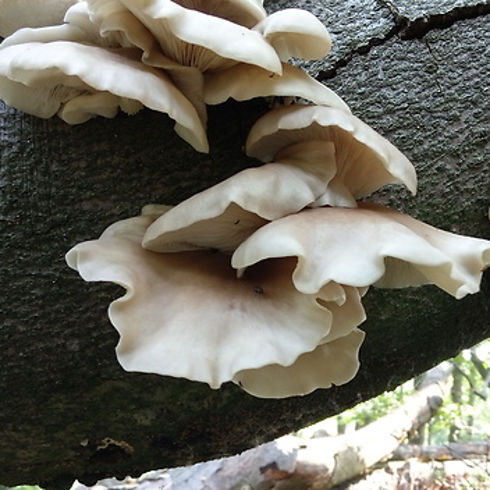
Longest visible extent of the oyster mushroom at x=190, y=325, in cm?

12.7

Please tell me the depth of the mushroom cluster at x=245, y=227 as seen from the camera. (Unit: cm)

40.1

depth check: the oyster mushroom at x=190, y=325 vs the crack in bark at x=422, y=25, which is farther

crack in bark

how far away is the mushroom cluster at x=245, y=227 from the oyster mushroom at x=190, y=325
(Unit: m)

0.055

